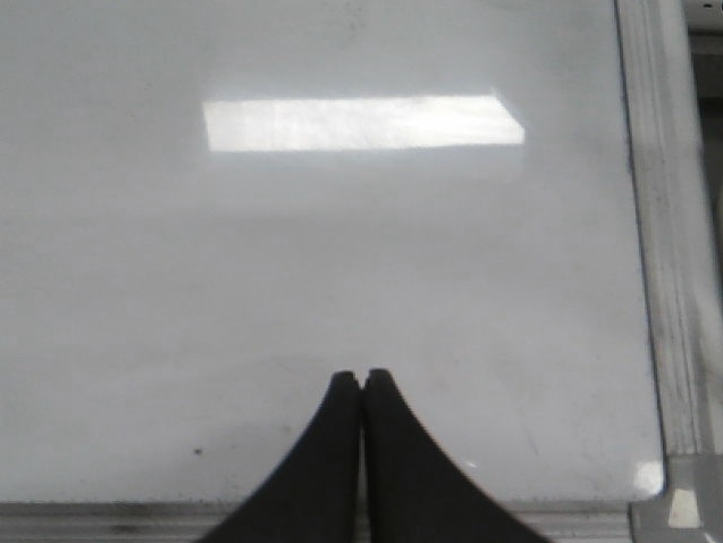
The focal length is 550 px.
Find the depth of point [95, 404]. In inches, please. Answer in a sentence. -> The estimated depth of point [95, 404] from the camera is 6.1 inches.
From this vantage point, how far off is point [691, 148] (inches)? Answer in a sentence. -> Point [691, 148] lies at roughly 6.4 inches from the camera.
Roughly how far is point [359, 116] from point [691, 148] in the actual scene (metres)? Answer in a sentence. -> The direct distance between point [359, 116] and point [691, 148] works out to 0.099 metres.
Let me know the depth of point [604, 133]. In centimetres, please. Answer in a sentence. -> Measured from the camera, point [604, 133] is 16.8 centimetres away.
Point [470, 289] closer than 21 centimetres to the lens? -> Yes.
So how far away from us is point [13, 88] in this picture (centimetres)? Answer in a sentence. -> The camera sees point [13, 88] at a depth of 16.8 centimetres.
